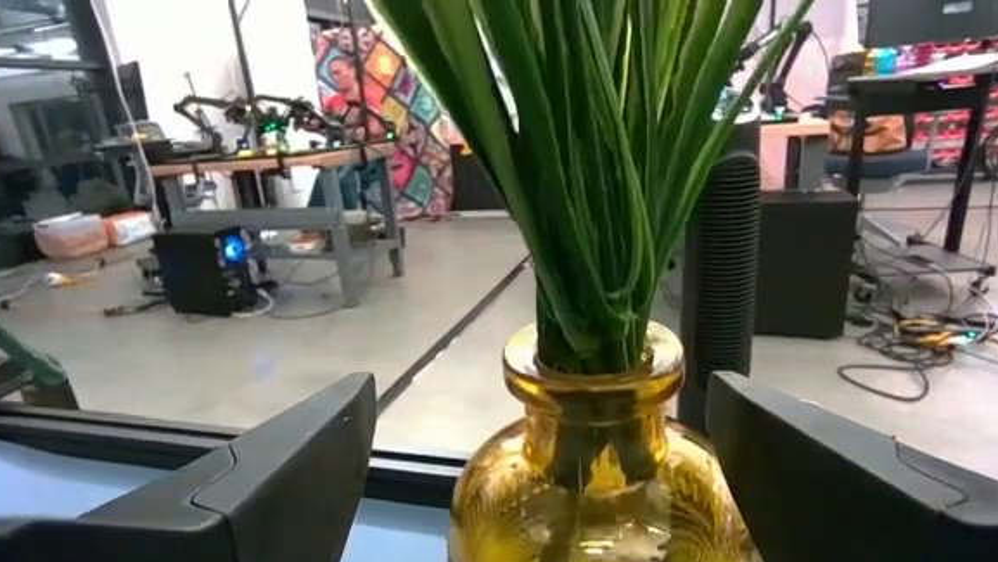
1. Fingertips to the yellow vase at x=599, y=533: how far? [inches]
1.0 inches
